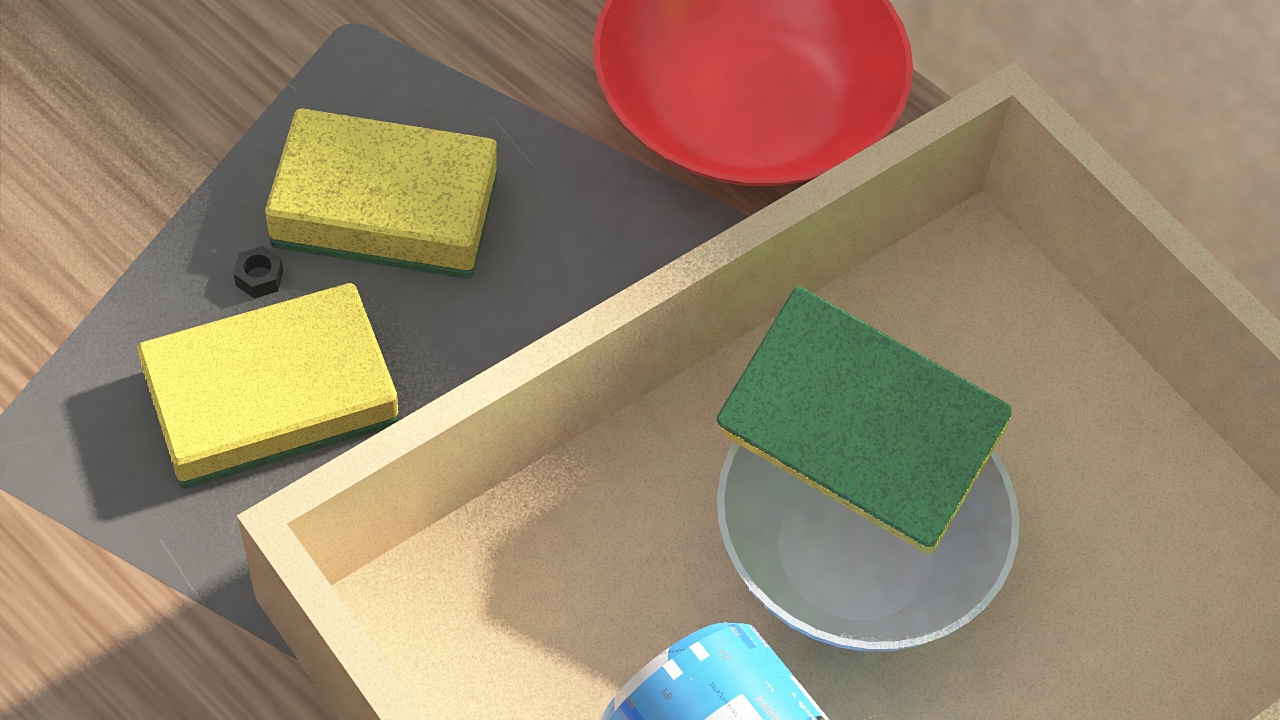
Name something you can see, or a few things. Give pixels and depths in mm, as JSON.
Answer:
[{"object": "nut", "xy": [257, 261], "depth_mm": 958}, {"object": "bowl", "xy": [754, 82], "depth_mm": 1028}]

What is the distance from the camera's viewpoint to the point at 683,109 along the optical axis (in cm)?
101.7

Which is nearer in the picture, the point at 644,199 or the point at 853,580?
the point at 853,580

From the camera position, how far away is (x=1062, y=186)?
945mm

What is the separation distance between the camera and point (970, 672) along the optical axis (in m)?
0.874

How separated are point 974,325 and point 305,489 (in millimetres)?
321

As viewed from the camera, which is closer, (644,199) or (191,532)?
(191,532)

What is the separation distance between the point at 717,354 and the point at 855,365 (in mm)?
118

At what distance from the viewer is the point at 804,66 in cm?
103.5

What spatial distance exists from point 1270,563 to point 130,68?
57.0 cm

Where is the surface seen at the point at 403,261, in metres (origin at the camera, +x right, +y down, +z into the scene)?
(-0.107, -0.044, 0.961)

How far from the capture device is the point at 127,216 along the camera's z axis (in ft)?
3.190

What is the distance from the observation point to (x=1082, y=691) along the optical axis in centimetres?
87.3

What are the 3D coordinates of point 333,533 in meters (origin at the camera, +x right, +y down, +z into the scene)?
(-0.121, 0.069, 0.844)

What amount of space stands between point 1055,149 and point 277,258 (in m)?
0.348

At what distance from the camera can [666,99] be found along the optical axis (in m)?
1.020

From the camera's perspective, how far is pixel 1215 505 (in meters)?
0.922
